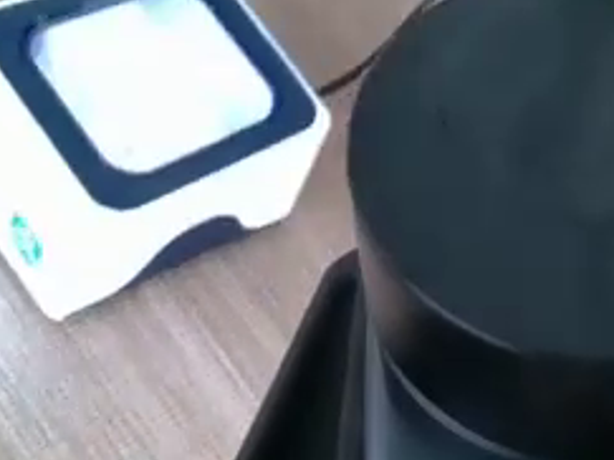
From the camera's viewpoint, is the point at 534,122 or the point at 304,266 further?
the point at 304,266

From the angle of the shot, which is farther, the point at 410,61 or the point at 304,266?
the point at 304,266

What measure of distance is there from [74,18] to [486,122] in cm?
28.1

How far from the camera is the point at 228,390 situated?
327mm

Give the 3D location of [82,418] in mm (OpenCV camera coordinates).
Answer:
(-79, 68, 304)

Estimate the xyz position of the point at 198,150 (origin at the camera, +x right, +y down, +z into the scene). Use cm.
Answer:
(-3.6, -2.8, 30.5)

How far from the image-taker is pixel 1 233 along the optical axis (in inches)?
12.46

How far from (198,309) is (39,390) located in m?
0.067

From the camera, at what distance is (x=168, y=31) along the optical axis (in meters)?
0.325

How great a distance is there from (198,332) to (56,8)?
0.419 feet

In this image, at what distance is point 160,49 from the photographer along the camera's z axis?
0.320 metres

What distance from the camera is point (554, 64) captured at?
61 mm

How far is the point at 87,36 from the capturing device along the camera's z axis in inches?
12.40

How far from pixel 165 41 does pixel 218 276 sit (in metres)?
0.093

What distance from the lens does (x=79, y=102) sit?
0.302 meters

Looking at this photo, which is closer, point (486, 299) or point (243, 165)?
point (486, 299)

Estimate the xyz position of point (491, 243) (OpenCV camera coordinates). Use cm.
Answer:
(1.3, 0.1, 5.6)

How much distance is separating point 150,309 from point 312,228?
0.275 feet

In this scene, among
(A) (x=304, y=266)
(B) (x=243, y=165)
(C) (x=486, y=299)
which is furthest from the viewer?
(A) (x=304, y=266)

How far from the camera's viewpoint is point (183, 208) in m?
0.305

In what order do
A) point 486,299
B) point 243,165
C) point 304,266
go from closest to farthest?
point 486,299 → point 243,165 → point 304,266

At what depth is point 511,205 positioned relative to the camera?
0.057 meters
